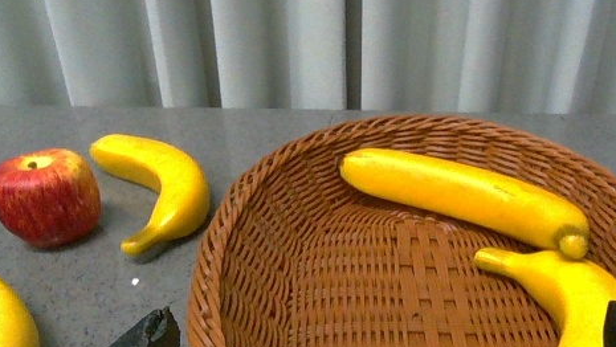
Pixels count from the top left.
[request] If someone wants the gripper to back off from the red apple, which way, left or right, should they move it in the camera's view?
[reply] Right.
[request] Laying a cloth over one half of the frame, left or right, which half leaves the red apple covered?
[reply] Left.
